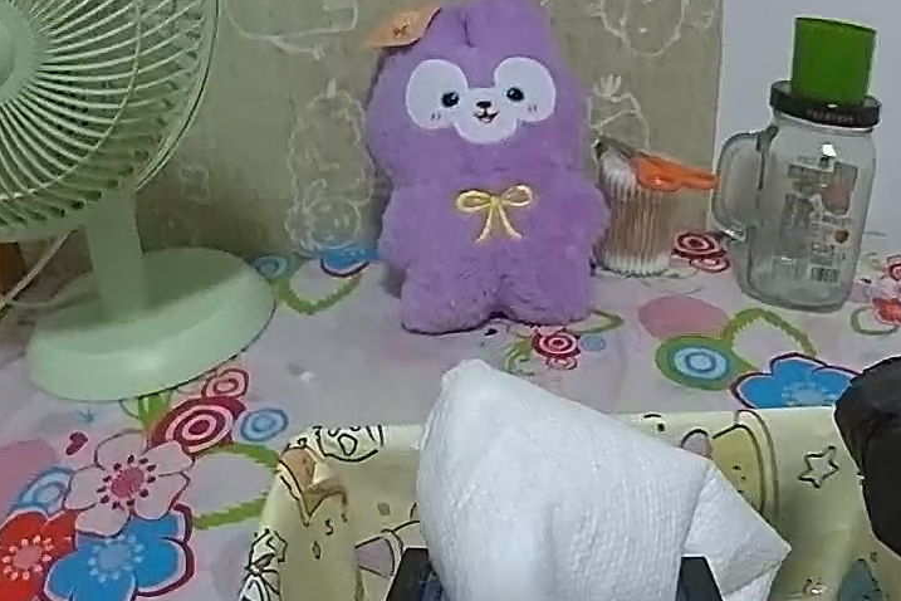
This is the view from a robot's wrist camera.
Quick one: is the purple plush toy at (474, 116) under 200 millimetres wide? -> Yep.
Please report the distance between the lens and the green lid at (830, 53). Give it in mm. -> Roughly 413 millimetres.
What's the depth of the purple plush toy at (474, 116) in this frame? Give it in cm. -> Roughly 43.7 centimetres.
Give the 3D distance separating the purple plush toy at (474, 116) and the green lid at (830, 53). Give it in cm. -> Roughly 21.7 centimetres.
